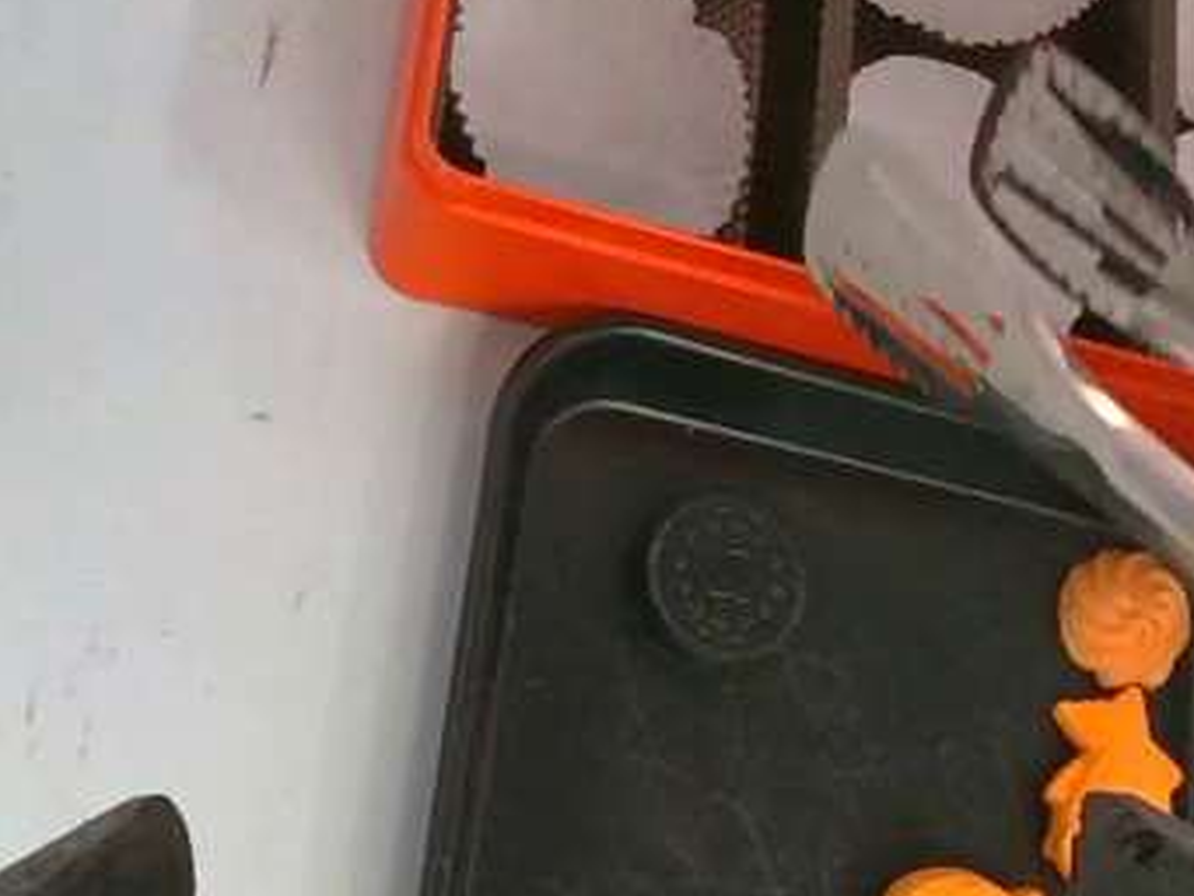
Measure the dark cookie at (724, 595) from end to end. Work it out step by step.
Actual size ≈ 4.4 cm
Edges: (724, 498), (724, 663)
Size in pixels = 663 - 498 = 165 px
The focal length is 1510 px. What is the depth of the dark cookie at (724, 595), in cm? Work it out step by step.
Distance = focal length · actual size / size in pixels = 1510 · 4.4 / 165 = 40.3 cm
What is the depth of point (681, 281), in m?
0.366
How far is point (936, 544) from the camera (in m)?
0.427
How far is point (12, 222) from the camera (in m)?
0.360
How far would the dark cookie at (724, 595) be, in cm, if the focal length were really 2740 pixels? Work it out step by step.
Distance = focal length · actual size / size in pixels = 2740 · 4.4 / 165 = 73.1 cm
